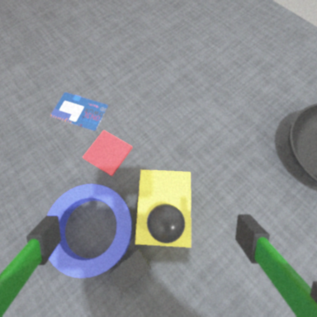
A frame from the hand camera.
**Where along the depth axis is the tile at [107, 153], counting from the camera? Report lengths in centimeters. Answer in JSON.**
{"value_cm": 31.4}

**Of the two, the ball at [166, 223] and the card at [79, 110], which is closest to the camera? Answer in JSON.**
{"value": "ball"}

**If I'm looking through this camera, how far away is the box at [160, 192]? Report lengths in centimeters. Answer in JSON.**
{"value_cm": 24.4}

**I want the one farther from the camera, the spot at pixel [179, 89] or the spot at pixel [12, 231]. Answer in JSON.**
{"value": "spot at pixel [179, 89]"}

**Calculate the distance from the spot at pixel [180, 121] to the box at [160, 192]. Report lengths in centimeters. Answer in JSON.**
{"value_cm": 14.7}

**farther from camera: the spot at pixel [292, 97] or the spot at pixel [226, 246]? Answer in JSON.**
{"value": "spot at pixel [292, 97]"}

